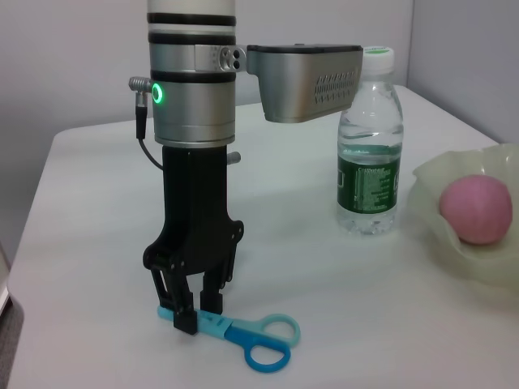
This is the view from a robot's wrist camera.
Input: Not the length, the width: how wide is the bottle?
Output: I'd say 6.0 centimeters.
Input: Which is the closer of the two, the bottle or the scissors?
Output: The scissors is nearer.
Input: depth from camera for the pink peach
Output: Roughly 44.8 centimeters from the viewpoint.
